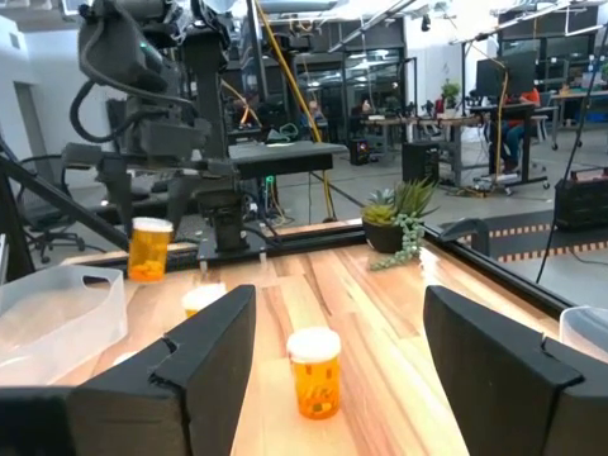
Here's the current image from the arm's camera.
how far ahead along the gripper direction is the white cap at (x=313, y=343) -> Close to 19.9 cm.
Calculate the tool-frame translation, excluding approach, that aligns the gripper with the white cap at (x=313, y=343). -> It's 0.5 cm left and 16.0 cm down.
